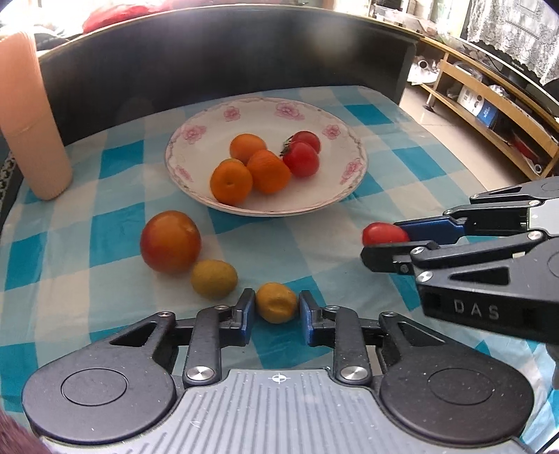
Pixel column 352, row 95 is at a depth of 36.2 cm.
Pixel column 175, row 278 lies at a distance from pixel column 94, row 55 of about 27.8 cm.
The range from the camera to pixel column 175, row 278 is 17.2 cm.
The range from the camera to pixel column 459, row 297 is 7.8 cm.
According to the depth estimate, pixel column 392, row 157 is 27.6 cm from the camera.
